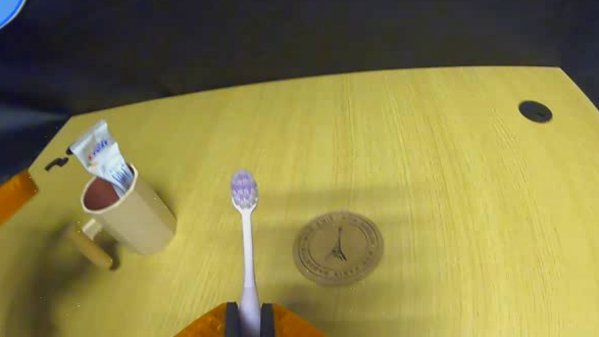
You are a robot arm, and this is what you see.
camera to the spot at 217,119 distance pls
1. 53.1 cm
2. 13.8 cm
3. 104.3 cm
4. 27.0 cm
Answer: 1
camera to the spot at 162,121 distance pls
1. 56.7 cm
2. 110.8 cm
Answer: 1
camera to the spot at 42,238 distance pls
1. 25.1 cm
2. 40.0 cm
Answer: 2
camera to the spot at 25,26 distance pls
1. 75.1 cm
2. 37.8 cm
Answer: 2
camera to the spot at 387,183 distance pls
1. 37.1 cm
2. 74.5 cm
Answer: 1
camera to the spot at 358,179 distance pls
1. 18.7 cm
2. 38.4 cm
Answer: 2
